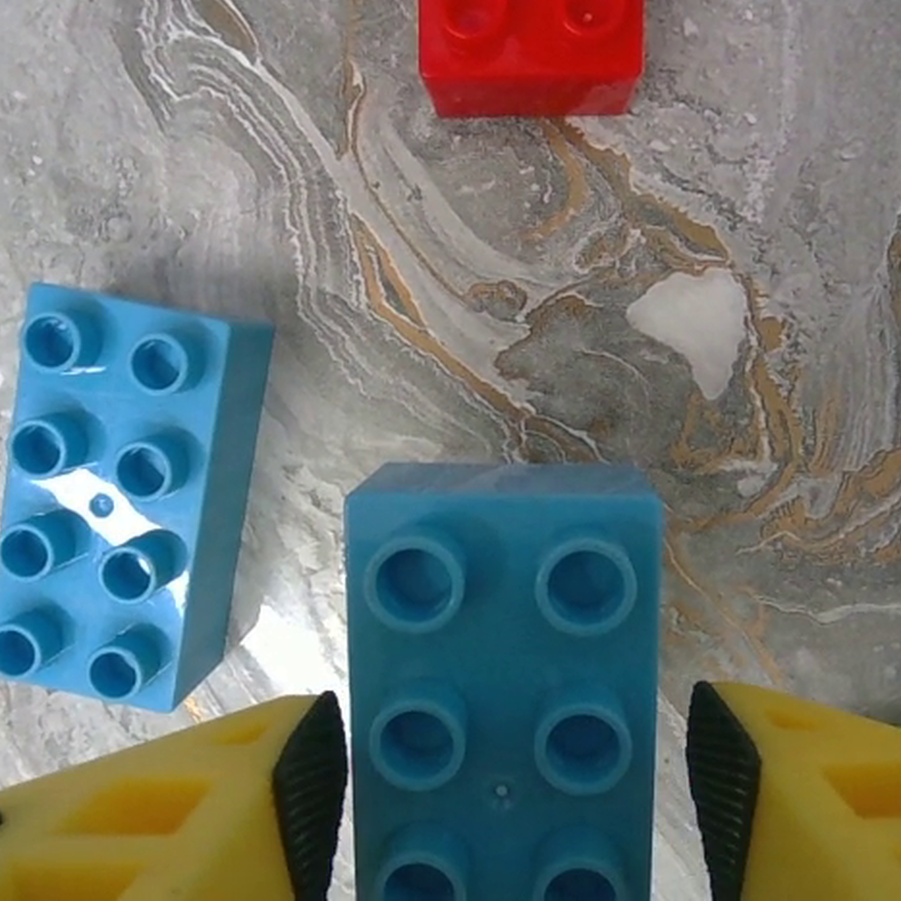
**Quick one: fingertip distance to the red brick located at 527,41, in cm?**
9.2 centimetres

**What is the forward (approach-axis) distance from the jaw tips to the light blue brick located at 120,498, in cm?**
3.1 centimetres

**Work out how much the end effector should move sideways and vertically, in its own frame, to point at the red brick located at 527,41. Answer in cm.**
0.2 centimetres right and 7.7 centimetres up

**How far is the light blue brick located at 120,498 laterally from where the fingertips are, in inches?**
2.4 inches left

